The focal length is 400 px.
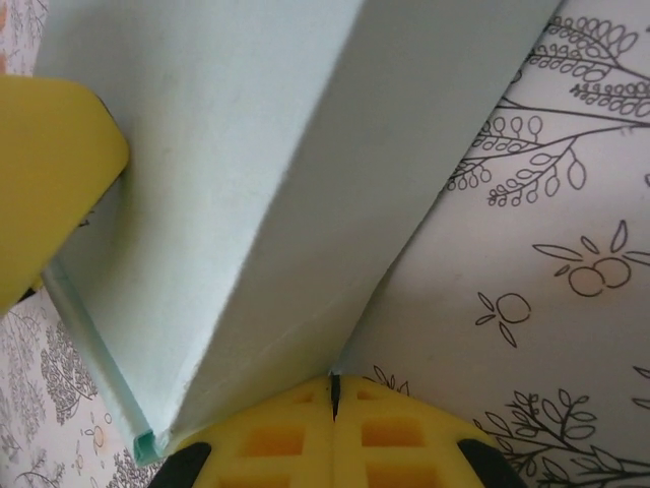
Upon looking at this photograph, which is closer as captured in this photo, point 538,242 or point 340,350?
point 538,242

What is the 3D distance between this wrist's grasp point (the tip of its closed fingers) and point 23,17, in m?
0.32

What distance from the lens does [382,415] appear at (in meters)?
0.07

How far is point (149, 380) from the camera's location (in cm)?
7.1

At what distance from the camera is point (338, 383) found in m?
0.08

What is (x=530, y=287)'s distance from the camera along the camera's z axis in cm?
7.1

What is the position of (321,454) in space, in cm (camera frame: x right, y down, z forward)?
(-0.1, 3.2, 5.9)

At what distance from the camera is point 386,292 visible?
0.09 m

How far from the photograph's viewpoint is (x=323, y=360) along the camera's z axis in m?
0.09

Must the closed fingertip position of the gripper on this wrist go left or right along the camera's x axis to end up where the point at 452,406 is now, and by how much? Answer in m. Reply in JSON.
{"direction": "right", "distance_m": 0.024}

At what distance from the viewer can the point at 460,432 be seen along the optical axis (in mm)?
67

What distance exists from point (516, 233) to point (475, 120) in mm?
22

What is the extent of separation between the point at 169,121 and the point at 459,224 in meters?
0.06

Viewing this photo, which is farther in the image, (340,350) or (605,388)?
(340,350)

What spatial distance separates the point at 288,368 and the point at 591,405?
0.05 metres

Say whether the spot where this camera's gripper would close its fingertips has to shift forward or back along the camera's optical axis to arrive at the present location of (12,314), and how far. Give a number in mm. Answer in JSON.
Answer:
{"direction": "forward", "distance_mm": 163}

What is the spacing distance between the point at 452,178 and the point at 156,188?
57mm

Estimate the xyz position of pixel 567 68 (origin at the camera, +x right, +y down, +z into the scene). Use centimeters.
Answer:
(4.2, -3.1, 6.8)

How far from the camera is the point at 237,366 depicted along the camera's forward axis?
2.68 inches

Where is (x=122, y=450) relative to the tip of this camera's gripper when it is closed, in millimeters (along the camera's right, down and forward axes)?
(-86, 50, 68)

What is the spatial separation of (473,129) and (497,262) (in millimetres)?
25

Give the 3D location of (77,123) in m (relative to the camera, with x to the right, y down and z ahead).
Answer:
(-0.041, -0.020, 0.065)

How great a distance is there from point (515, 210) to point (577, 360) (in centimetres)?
2.8

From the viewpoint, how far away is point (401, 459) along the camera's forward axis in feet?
0.19
